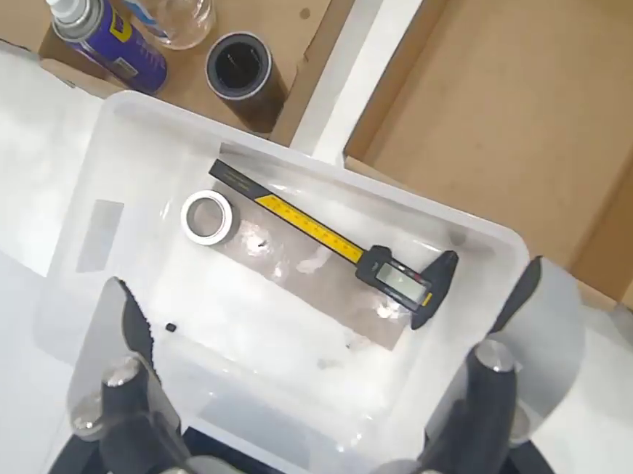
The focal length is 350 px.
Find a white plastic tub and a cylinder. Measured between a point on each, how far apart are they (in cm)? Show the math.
White plastic tub: pixel (240, 369), depth ~ 32.8 cm
Cylinder: pixel (243, 76), depth ~ 26.7 cm
Difference across the image ~ 24.6 cm
Depth difference = 32.8 - 26.7 = 6.1 cm
Total distance = sqrt(difference across the image**2 + depth difference**2) = sqrt(24.6**2 + 6.1**2) = 25.3 cm
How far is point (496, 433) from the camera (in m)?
0.068
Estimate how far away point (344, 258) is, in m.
0.303
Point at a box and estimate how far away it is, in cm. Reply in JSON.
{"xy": [576, 86], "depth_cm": 28.0}
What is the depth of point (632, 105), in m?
0.274
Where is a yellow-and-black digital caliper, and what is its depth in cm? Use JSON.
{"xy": [421, 292], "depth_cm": 28.8}
